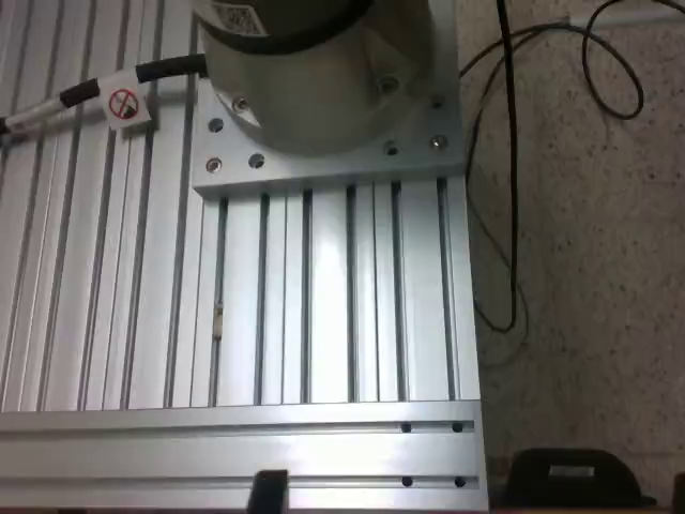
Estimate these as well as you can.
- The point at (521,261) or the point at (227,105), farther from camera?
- the point at (521,261)
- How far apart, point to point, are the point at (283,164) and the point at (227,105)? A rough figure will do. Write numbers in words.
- five centimetres
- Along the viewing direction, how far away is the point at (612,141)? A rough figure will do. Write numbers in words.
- one hundred twenty-six centimetres
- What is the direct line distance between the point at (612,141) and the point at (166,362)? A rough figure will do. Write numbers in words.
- one hundred nine centimetres
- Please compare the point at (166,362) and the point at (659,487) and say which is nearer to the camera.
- the point at (166,362)
